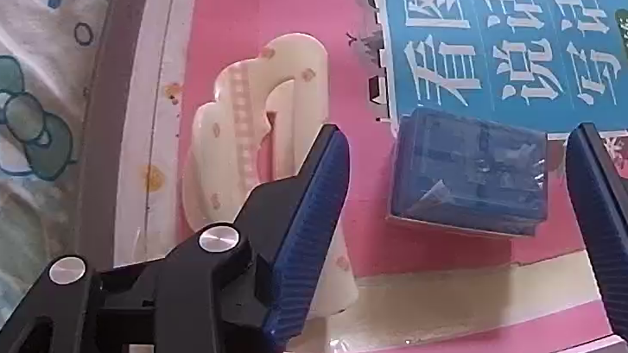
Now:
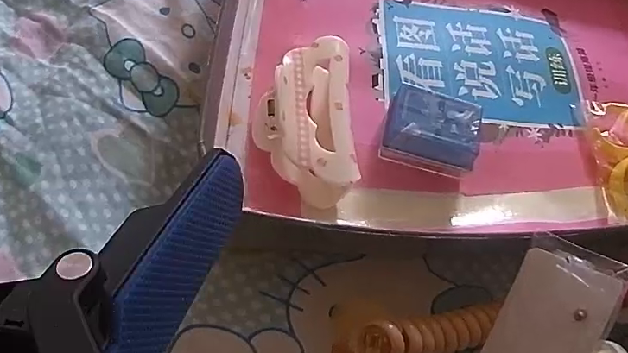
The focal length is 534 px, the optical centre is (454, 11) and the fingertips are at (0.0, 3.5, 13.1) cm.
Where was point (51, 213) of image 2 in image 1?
out of view
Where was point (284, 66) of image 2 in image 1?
[221, 92]
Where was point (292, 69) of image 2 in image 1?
[230, 101]
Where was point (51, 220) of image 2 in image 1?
out of view
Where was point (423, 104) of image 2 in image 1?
[454, 141]
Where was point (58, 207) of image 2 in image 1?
out of view
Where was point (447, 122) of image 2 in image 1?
[495, 170]
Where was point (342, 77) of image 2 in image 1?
[317, 100]
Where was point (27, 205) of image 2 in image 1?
out of view
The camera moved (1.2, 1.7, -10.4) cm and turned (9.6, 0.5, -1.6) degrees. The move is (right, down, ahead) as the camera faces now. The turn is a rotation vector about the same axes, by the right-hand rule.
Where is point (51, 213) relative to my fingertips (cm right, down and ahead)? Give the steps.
In image 1: out of view, so can't triangulate
Estimated depth ≈ 15.2 cm
Right of the camera ≈ -15.7 cm
Down from the camera ≈ 7.9 cm
Offset = (right, down, depth) − fingertips = (-15.7, 7.9, 15.2) − (0.0, 3.5, 13.1) = (-15.7, 4.4, 2.1) cm
Between the fingers? no
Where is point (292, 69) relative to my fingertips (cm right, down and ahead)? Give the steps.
In image 1: (230, 101)
Lens distortion: large, but it mostly cancels out here
Corrected for the turn = (230, 101) rotated by (-9.6, -0.5, 1.6) degrees = (211, 190)
Parallax in y = 190 − 69 = 121 px
Pixels from centre = 190 − 11 = 179 px
Depth = (focal length × move down − pixels from centre × move ahead) / parallax = (534 × 1.7 − 179 × (-10.4)) / 121 = (907.8 − (-1861.6)) / 121 = 2769.4 / 121 = 22.9 cm
Right of the camera ≈ -7.2 cm
Down from the camera ≈ 2.6 cm
Offset = (right, down, depth) − fingertips = (-7.2, 2.6, 22.9) − (0.0, 3.5, 13.1) = (-7.2, -0.9, 9.8) cm
Between the fingers? no
